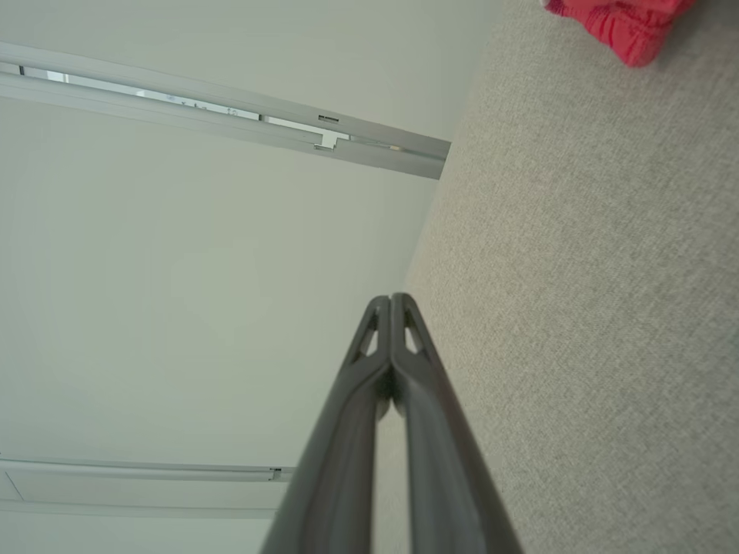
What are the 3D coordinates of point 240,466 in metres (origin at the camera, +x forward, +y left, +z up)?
(1.091, 0.367, -0.546)

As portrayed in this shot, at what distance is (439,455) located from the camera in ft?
0.196

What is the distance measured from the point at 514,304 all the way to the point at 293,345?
711 millimetres

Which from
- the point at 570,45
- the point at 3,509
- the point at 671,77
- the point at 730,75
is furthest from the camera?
the point at 3,509

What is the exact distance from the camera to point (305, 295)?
0.808m

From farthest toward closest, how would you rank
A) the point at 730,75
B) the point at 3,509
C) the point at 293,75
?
the point at 3,509, the point at 293,75, the point at 730,75

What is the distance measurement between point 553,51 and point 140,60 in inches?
23.27

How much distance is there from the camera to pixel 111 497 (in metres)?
1.065

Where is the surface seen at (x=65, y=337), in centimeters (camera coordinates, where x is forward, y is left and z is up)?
(76.5, 61.2, -12.3)

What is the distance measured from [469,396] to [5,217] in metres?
0.793

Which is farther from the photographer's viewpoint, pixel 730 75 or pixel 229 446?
pixel 229 446

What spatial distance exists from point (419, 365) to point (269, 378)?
0.907 metres

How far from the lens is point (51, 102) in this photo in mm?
548

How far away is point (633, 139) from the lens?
16.0cm

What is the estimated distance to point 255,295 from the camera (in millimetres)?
793

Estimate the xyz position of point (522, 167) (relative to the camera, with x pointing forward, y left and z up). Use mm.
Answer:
(241, -99, 71)

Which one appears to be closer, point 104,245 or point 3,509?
point 104,245

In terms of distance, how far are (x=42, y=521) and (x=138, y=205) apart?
102.3 cm

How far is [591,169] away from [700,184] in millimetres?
55

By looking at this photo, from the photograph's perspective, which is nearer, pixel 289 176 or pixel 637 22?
pixel 637 22

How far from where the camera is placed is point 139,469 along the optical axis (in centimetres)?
101.7

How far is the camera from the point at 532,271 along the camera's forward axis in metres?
0.216

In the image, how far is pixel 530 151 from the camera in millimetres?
233
